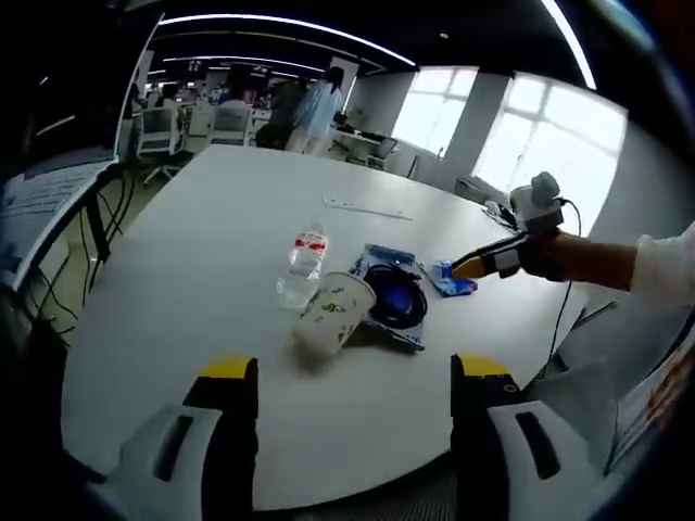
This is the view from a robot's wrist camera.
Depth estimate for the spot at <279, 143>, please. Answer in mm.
2374 mm.
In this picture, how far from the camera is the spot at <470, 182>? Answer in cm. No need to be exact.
277 cm.
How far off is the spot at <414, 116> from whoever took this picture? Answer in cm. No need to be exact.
389 cm.
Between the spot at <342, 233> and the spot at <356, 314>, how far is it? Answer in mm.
281 mm.
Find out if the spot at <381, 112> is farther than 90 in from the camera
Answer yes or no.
Yes.
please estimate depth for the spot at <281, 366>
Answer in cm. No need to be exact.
22 cm.
